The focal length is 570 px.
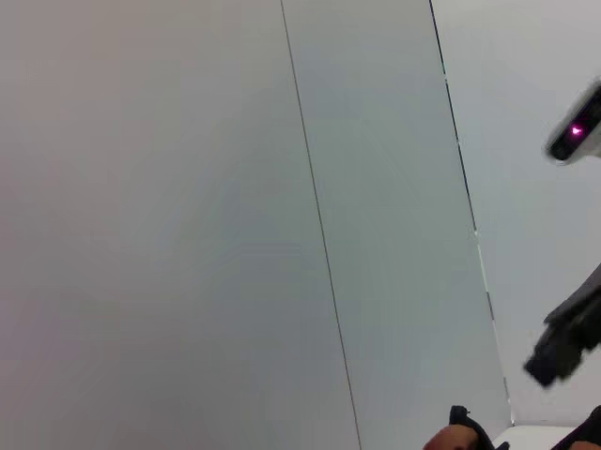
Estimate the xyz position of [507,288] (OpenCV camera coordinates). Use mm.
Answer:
(337, 97, 910)

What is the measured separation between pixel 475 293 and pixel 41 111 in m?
0.689

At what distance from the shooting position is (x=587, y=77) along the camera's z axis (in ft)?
2.638

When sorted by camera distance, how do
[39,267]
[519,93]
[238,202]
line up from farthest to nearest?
[519,93], [238,202], [39,267]

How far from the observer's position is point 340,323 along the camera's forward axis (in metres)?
0.679

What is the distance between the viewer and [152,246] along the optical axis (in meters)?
0.519

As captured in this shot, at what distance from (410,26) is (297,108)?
0.302m

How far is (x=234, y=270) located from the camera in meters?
0.579

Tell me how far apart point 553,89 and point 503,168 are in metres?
0.132

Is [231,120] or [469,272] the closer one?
[231,120]

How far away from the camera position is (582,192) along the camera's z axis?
83.6 cm

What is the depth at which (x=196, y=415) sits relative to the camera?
1.725 ft

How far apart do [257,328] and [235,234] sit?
0.100 metres

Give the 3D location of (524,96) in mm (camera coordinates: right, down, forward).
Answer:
(339, -194, 850)

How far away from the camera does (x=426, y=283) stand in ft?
2.687

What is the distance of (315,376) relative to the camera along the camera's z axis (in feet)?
2.092

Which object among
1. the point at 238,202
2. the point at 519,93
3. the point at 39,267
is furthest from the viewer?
the point at 519,93

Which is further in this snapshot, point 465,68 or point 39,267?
point 465,68

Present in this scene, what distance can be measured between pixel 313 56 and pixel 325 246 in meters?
0.236

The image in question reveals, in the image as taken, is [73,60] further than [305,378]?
No

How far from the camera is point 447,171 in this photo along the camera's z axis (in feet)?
2.934

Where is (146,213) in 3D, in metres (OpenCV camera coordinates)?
(-0.134, -0.013, 0.519)

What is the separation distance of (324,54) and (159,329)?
1.335ft
